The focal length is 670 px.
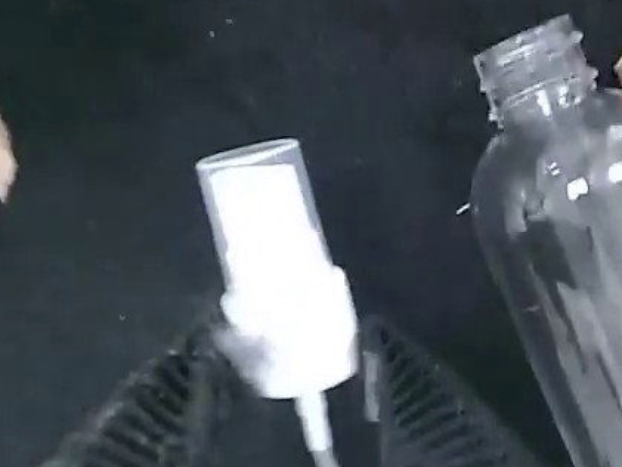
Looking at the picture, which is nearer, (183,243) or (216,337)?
(216,337)

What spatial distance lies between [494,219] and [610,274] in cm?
2.3

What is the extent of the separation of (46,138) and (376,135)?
7.6cm

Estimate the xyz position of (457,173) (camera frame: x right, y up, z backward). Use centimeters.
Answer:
(3.4, 1.4, -15.5)

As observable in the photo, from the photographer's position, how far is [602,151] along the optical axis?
12.1 cm

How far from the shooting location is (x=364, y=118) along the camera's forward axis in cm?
15.4

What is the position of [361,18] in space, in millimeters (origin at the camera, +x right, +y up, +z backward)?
(11, 48, -151)

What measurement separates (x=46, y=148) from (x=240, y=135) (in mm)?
45

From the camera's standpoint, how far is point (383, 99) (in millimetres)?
153

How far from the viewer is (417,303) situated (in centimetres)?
16.0

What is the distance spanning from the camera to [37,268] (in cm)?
16.1

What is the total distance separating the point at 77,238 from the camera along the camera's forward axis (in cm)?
16.0

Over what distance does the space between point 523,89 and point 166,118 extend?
0.078m

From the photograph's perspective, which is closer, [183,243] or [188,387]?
[188,387]

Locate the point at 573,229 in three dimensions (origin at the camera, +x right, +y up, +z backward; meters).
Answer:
(0.048, 0.001, -0.121)

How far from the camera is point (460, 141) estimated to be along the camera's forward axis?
0.506 ft

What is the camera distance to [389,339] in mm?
125

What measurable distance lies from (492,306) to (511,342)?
1.0 centimetres

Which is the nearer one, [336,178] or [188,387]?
[188,387]

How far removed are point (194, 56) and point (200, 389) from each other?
0.078 meters

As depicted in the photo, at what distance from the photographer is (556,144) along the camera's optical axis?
124 millimetres
